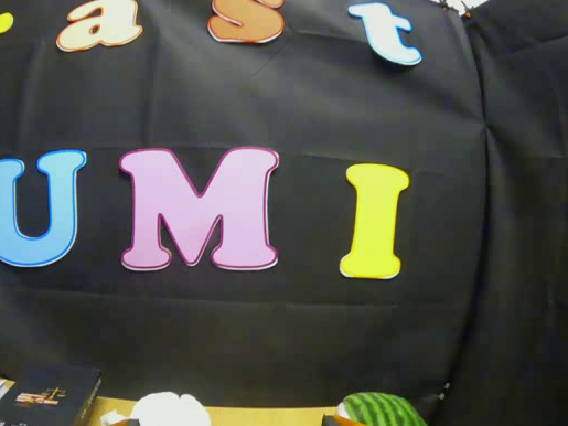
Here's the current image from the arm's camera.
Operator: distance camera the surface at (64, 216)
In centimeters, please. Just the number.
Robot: 75.5
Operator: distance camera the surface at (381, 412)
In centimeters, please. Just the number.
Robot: 46.3
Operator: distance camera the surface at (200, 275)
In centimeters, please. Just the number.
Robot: 81.2
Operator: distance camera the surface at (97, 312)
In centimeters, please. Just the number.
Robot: 76.5
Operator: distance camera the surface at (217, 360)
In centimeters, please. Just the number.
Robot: 81.3
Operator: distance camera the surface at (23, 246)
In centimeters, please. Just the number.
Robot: 73.4
